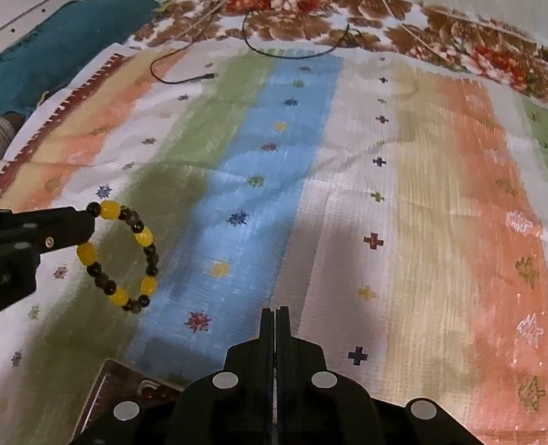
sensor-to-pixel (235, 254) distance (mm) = 307
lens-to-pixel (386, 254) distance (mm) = 291
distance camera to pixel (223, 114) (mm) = 457
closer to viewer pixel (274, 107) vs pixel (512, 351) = pixel (512, 351)
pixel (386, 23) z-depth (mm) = 635
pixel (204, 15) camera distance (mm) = 735
